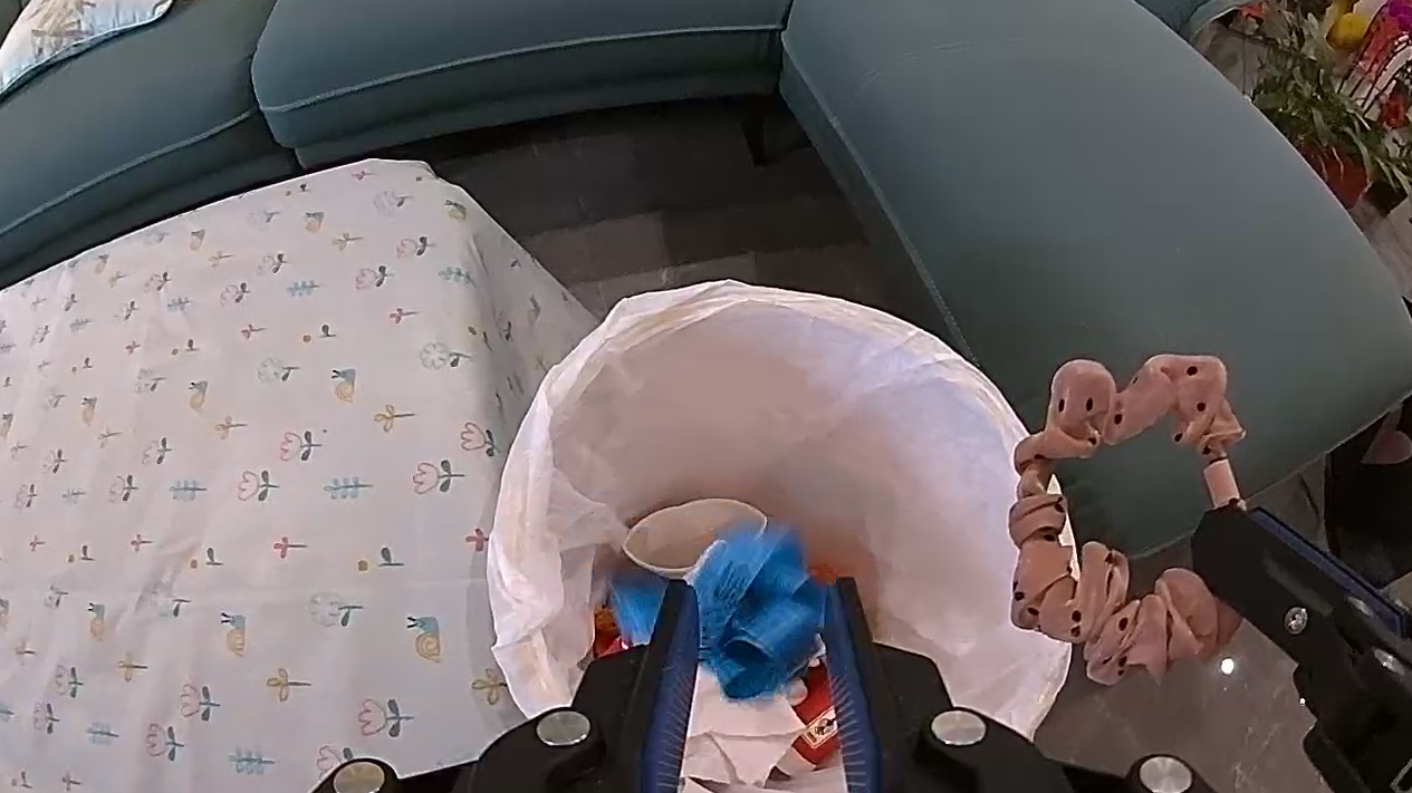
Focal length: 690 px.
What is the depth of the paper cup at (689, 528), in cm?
42.8
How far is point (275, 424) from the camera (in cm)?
28.2
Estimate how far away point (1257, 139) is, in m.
0.70
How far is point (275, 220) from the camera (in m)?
0.35
